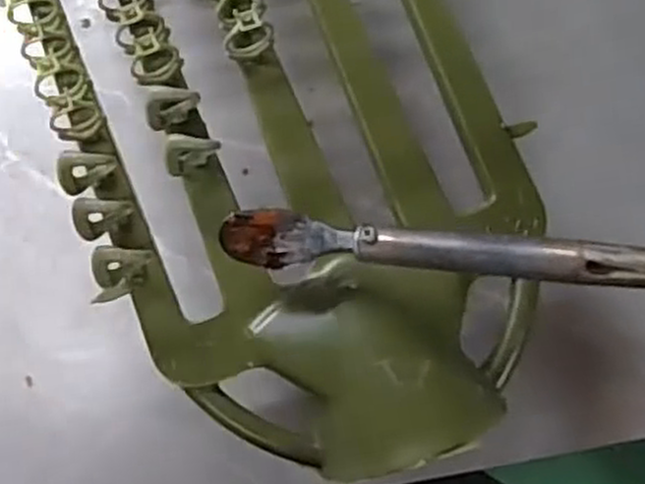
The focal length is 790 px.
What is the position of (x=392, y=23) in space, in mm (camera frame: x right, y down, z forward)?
(35, -114, 404)

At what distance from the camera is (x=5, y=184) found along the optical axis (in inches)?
15.35

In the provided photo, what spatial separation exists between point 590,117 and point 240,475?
9.87 inches

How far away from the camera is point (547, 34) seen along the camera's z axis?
425 mm

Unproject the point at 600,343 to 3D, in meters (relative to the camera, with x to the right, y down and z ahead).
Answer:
(0.128, 0.045, 0.398)

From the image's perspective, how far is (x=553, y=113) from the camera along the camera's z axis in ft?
1.381

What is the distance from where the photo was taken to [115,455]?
37.4cm

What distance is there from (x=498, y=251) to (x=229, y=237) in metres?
0.105

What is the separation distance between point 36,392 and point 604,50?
337 millimetres

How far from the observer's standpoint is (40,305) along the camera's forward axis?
14.97 inches

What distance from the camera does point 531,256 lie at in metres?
0.272

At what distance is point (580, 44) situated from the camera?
425mm

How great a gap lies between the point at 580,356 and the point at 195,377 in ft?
0.601

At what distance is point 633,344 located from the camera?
400 millimetres

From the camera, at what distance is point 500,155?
35.2 centimetres

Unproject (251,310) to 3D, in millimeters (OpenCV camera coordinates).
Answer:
(-32, 28, 337)

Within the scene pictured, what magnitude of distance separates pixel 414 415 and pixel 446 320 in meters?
0.042
